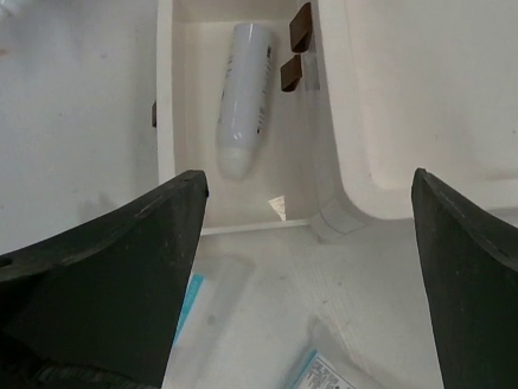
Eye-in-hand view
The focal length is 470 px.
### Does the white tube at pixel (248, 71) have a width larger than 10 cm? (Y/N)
N.

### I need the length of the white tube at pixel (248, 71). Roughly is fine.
Around 16 cm.

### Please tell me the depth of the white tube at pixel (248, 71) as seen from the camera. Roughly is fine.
Around 46 cm.

